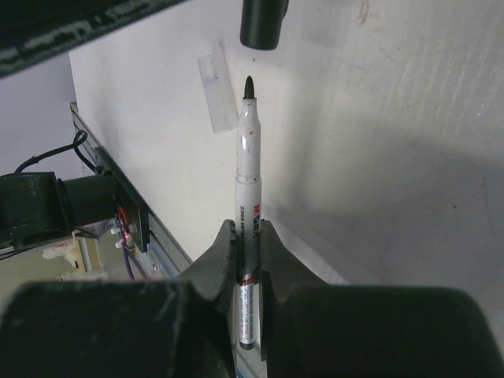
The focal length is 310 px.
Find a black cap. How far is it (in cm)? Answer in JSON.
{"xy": [263, 24], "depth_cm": 7.6}
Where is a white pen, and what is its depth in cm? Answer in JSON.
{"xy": [248, 189], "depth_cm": 11.1}
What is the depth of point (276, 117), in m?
0.138
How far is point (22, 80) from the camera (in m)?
0.549
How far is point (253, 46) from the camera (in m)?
0.080
